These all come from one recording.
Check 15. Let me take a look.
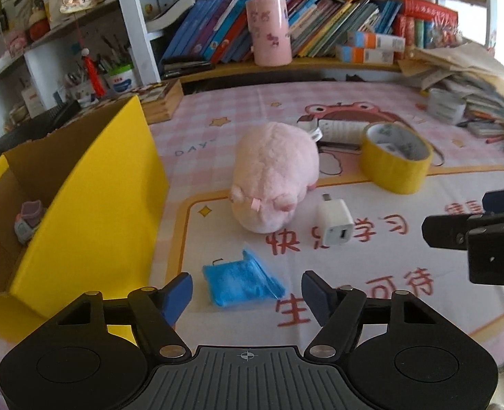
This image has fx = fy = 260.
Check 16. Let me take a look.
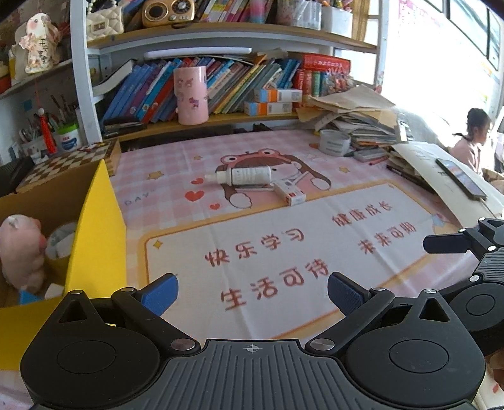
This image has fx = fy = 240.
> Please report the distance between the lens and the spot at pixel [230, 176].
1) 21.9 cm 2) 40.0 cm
2
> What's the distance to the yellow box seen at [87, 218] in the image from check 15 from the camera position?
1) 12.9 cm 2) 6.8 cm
1
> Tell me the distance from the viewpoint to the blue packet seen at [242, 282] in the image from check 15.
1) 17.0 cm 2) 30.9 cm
1
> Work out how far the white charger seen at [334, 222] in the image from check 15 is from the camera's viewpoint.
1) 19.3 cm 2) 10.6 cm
1
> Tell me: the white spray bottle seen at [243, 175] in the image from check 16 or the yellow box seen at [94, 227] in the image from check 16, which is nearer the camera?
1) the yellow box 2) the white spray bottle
1
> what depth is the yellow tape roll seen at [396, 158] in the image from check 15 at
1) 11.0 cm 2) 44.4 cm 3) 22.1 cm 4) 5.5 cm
3
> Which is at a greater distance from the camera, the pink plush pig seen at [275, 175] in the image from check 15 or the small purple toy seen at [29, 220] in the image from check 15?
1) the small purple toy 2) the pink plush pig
1
